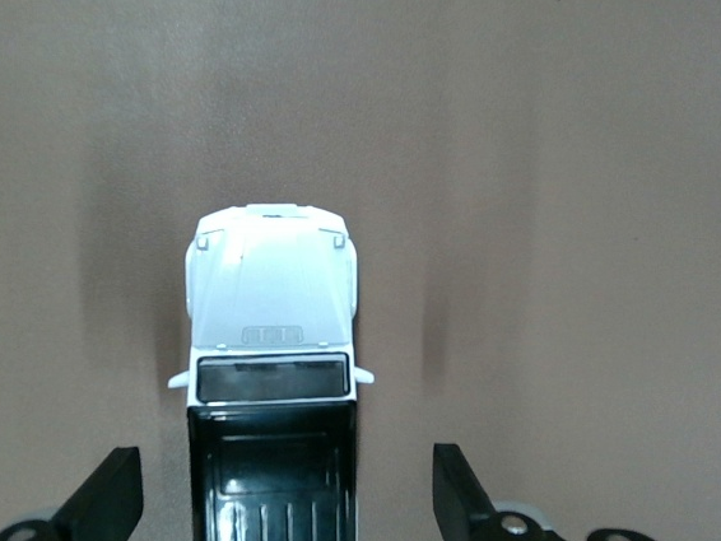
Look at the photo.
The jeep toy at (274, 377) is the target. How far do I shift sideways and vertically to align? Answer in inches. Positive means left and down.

(0.1, -1.4)

